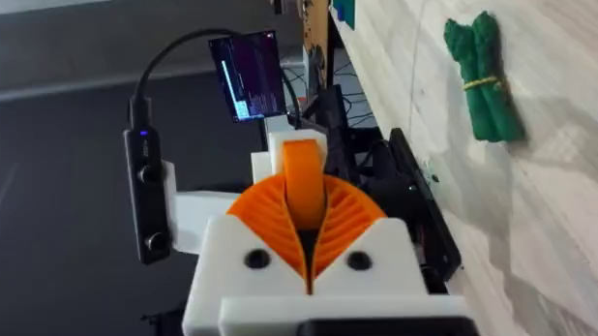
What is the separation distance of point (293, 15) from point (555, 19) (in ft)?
8.84

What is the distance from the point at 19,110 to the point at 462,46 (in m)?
3.57

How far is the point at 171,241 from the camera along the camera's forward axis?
0.34 meters

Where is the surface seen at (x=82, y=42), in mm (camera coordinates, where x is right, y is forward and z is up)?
(-1807, 2936, 1054)

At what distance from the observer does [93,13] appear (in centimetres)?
286.3

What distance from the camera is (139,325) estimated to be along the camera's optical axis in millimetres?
1916

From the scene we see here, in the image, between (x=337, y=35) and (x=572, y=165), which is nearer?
(x=572, y=165)

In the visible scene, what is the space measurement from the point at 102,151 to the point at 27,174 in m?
0.51

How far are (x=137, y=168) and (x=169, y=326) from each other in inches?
65.81

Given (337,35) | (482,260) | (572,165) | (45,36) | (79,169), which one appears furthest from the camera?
(45,36)

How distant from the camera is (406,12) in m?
0.41

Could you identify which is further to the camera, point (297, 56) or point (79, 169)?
point (297, 56)

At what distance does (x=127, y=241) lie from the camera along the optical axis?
7.192 feet

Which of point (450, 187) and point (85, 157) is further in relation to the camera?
point (85, 157)

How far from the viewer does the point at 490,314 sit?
13.07 inches

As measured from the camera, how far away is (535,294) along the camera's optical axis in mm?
264

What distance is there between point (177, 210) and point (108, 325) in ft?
6.57

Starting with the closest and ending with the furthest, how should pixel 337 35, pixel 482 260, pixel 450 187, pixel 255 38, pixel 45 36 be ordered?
pixel 482 260
pixel 450 187
pixel 337 35
pixel 255 38
pixel 45 36

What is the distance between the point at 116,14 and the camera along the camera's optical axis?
2938 millimetres

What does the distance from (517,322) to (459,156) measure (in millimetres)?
149

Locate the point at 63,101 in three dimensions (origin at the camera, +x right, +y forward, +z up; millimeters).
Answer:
(-1965, 2939, 558)

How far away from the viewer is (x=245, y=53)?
6.745 ft

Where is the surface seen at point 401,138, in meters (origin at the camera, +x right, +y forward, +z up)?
(0.139, 0.480, 0.040)
